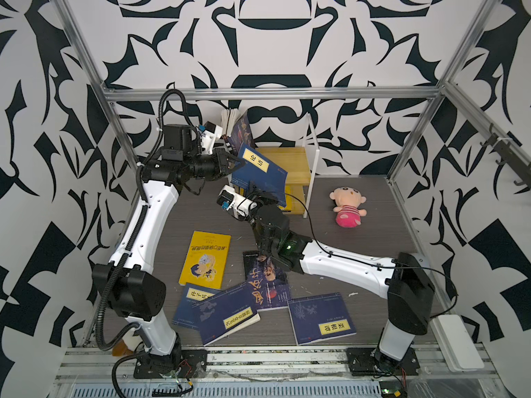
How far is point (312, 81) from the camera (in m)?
0.95
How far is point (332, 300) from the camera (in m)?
0.87
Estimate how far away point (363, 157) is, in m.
1.22
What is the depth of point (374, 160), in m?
1.23
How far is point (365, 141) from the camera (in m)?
1.16
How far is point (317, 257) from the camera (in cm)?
55.2
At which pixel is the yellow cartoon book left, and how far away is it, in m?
(205, 263), 0.945 m
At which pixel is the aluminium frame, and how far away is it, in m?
(441, 92), 0.934 m
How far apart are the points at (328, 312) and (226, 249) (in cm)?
41.1
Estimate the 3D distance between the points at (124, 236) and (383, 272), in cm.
47.5
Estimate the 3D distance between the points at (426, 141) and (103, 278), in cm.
118.1
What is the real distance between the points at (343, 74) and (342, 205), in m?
0.48
